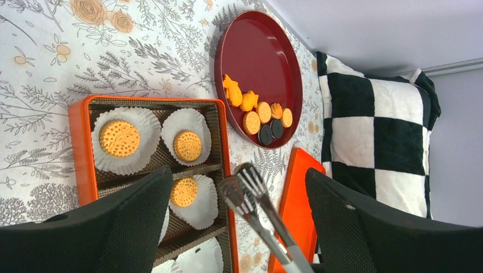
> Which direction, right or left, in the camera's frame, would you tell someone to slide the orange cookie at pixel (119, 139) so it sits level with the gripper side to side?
right
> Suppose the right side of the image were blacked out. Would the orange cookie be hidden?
no
